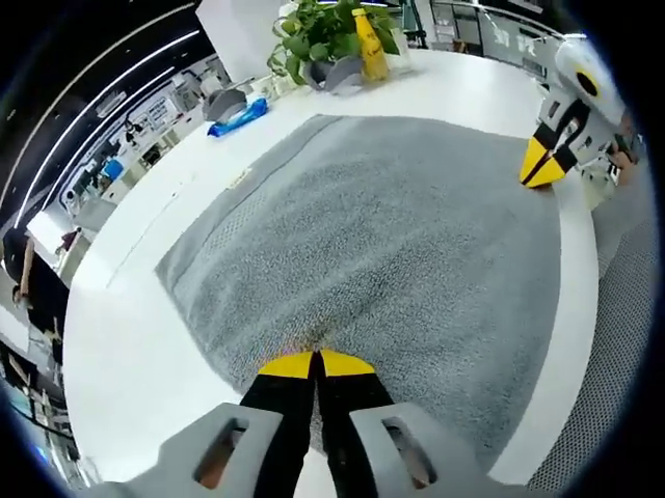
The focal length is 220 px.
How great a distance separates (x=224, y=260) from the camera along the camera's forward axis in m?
0.187

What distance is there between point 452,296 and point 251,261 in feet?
0.498

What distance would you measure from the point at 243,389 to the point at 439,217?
0.606 feet

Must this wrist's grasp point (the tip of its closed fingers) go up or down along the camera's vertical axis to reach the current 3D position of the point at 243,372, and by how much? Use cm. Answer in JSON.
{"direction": "down", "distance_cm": 3.0}

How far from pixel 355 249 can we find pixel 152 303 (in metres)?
0.236

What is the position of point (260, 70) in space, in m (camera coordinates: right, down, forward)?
(-0.887, -2.519, 2.155)

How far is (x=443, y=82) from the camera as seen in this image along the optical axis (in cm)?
34.4

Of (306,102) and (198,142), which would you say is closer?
(306,102)

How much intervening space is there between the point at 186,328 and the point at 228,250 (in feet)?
0.275

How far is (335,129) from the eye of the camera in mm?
276

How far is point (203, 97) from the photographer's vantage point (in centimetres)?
216.5

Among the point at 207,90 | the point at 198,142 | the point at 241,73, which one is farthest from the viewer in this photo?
the point at 241,73

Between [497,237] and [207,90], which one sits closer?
[497,237]

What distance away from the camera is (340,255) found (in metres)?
0.155

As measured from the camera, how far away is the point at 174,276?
20.2 centimetres

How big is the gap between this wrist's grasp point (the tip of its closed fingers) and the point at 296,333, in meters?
0.016

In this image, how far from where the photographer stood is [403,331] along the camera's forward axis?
11.4 centimetres

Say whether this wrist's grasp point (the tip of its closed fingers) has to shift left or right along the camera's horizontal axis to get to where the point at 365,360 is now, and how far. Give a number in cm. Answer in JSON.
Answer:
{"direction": "right", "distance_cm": 2.5}

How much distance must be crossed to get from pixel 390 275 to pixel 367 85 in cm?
49.3

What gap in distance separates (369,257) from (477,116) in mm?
305

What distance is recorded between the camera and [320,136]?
273mm

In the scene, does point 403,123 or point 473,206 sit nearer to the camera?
point 473,206

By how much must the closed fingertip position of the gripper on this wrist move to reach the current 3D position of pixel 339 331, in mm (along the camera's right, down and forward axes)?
(11, -3, 0)

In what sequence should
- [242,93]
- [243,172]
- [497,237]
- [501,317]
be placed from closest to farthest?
[501,317], [497,237], [243,172], [242,93]

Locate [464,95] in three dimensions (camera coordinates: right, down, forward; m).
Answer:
(0.276, -0.307, 0.281)

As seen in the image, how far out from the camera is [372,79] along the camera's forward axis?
40.6 centimetres

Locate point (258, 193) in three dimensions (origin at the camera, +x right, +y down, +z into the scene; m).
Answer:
(-0.075, -0.066, 0.234)
